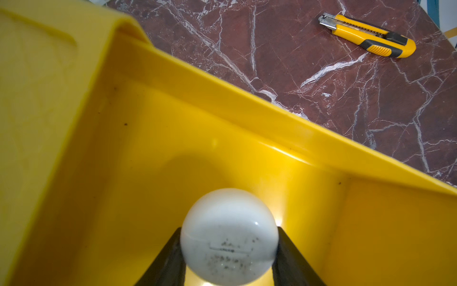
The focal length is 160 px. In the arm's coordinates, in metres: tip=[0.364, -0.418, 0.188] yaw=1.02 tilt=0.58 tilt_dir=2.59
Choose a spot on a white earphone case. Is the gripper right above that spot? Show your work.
White earphone case: pixel (229, 237)
Spot straight below the gripper: (228, 232)
Gap right in the picture ≈ 0.001 m
Gap up in the picture ≈ 0.009 m (measured parallel to the ground, though from here the point appears below the landing spot)
Picture right, in the arm's axes = (cos(yaw), sin(yaw)) = (cos(1.02), sin(1.02)) = (0.523, 0.852)
Picture up, in the arm's axes = (-sin(yaw), cos(yaw)) = (-0.852, 0.523)
Move = gap right * picture right + gap up * picture up = 0.001 * (0.523, 0.852) + 0.009 * (-0.852, 0.523) = (-0.007, 0.006) m
New position = tip + move = (0.364, -0.418) + (-0.007, 0.006) = (0.357, -0.412) m
Length of the move = sqrt((-0.007)^2 + 0.006^2) = 0.009 m
Lined up (within 0.02 m)? 0.009 < 0.02, so yes
